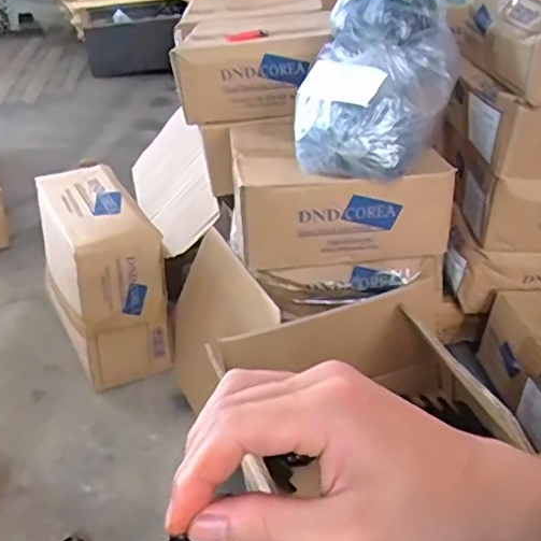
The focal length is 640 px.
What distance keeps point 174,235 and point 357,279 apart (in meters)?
0.53

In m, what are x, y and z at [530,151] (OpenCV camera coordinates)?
(0.388, -0.178, 0.933)

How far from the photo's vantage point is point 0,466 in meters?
1.00

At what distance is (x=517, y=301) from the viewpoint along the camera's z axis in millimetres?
1052

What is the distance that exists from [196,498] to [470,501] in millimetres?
112

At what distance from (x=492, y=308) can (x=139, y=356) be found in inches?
24.35

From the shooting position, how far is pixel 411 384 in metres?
0.93

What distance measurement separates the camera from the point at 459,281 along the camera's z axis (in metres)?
1.10

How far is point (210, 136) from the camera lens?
120.2 centimetres

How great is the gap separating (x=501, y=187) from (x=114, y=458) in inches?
28.82

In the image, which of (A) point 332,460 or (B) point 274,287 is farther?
(B) point 274,287

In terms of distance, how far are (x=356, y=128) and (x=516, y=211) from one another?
0.30m

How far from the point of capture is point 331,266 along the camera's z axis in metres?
1.00

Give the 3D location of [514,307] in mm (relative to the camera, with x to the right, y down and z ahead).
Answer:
(405, 61, 1047)

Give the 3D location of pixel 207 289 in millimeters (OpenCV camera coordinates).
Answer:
(-111, 34, 1151)

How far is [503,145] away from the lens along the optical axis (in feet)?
3.12

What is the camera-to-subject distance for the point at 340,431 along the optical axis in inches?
9.76

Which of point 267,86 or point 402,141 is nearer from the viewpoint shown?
point 402,141

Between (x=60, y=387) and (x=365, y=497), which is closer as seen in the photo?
(x=365, y=497)

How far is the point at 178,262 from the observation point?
1.38m

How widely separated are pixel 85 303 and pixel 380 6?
660 mm

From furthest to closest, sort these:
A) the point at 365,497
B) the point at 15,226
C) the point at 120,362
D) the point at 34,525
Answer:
the point at 15,226
the point at 120,362
the point at 34,525
the point at 365,497

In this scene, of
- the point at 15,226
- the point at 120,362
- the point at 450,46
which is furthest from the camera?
the point at 15,226
